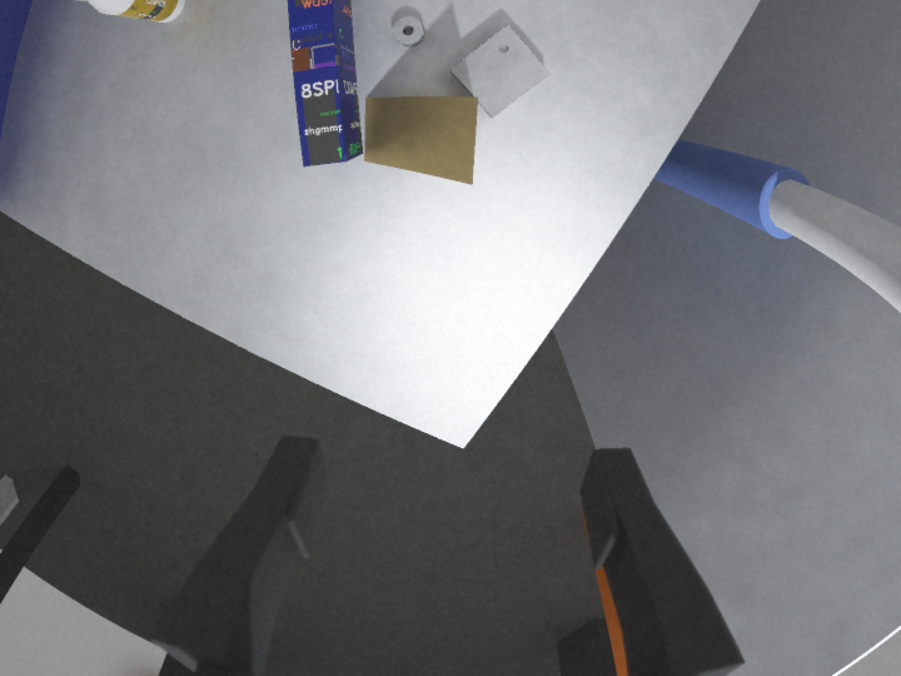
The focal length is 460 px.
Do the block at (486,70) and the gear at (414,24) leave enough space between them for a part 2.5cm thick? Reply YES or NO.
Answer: YES
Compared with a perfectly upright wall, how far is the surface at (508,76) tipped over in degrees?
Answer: roughly 90 deg
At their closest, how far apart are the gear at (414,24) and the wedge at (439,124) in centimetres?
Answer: roughly 5.4cm
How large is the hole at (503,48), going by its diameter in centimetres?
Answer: roughly 1.0cm
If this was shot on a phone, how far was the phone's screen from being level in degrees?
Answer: roughly 28 deg
